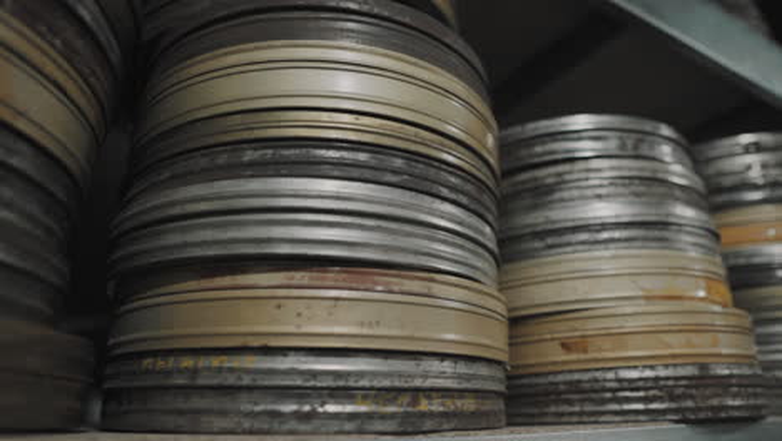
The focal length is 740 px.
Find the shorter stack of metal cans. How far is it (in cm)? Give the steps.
Location: (617, 279)
Opposite edges: (560, 119), (664, 416)
Apparent size = √((664 − 560)² + (416 − 119)²) = 315 px
Physical size ≈ 28.3 cm
Depth = focal length × physical size / apparent size = 740 × 28.3 / 315 = 66.5 cm
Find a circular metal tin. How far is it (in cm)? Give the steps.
Location: (313, 311)
Opposite edges: (119, 311), (503, 314)
Apparent size = √((503 − 119)² + (314 − 311)²) = 384 px
Physical size ≈ 24.7 cm
Depth = focal length × physical size / apparent size = 740 × 24.7 / 384 = 47.6 cm
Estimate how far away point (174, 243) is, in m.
0.492
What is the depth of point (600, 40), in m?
0.901
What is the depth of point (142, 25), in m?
0.578
